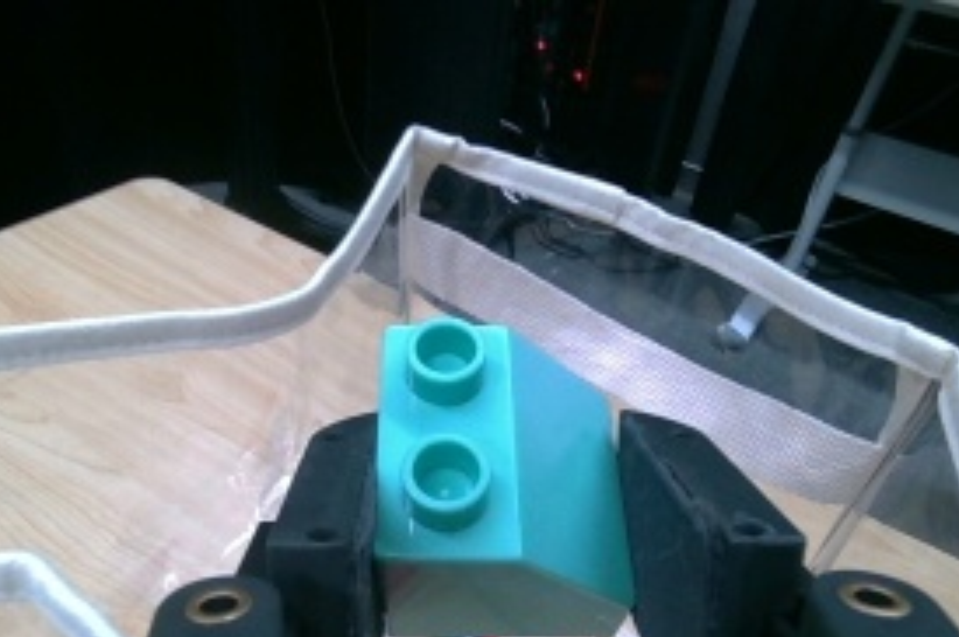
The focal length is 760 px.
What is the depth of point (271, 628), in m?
0.064
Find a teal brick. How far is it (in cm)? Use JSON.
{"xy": [495, 477], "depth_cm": 9.0}
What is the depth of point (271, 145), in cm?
163.7
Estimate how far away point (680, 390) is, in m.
0.268
